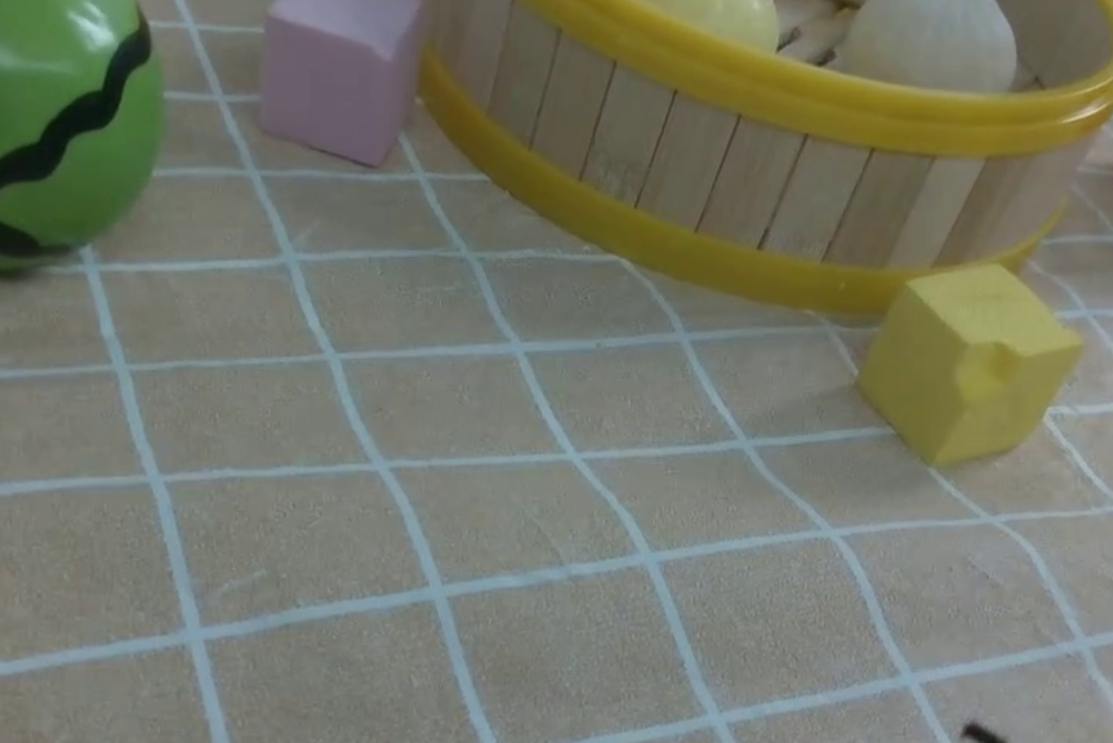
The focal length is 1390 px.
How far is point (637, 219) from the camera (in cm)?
36.8
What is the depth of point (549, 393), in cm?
32.7
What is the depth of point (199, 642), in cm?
25.2
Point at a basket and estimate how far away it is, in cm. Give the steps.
Pixel: (795, 182)
Endpoints: (440, 126), (1099, 126)
Size in the image = 1099 - 440 = 659 px
Actual size ≈ 18.1 cm
Depth = focal length * actual size / size in the image = 1390 * 18.1 / 659 = 38.2 cm
